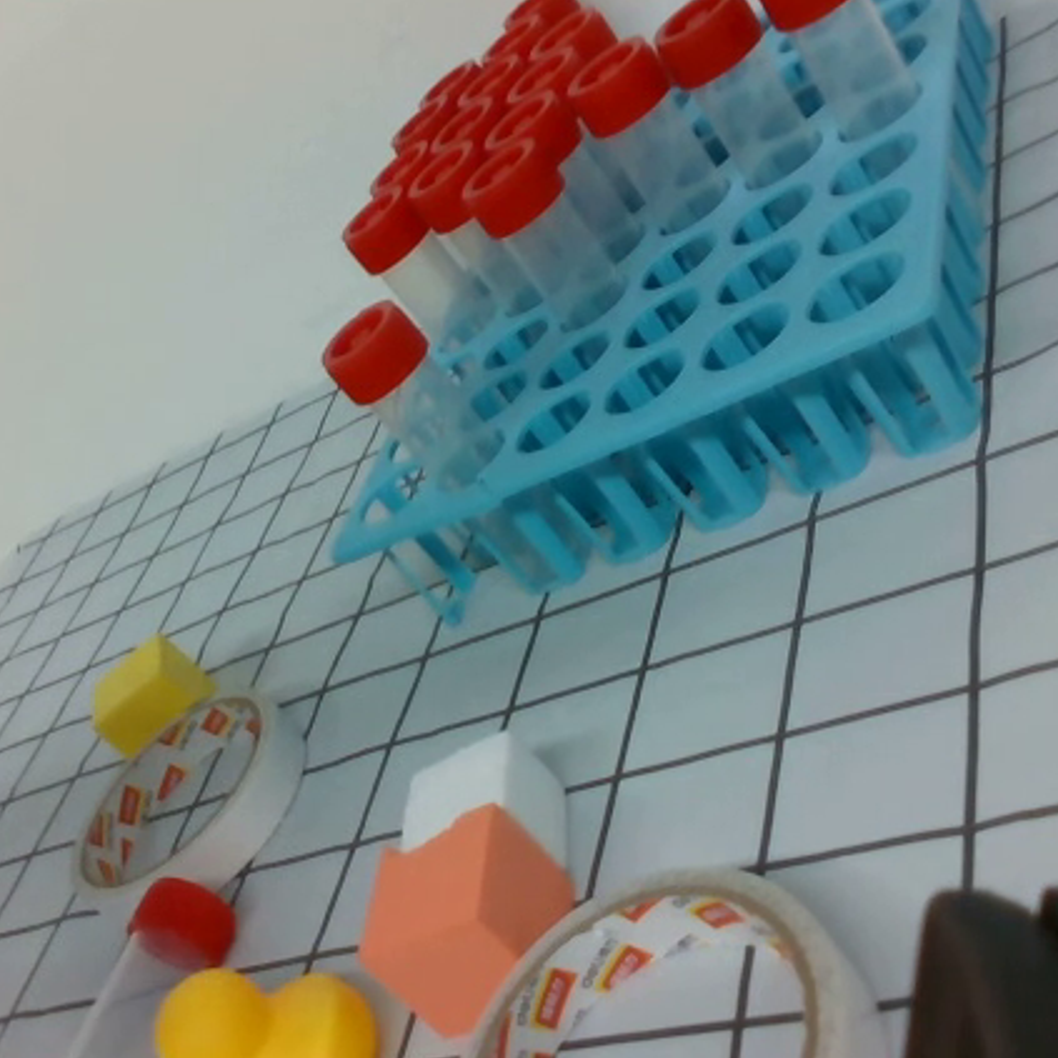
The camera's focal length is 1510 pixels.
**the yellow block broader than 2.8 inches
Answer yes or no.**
no

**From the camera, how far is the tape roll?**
roughly 12.7 inches

